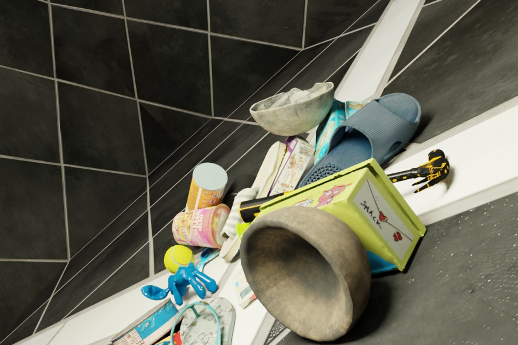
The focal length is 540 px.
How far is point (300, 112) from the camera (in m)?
1.058
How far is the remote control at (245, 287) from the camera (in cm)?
90.1
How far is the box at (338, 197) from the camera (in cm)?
70.9
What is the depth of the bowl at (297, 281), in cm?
62.5
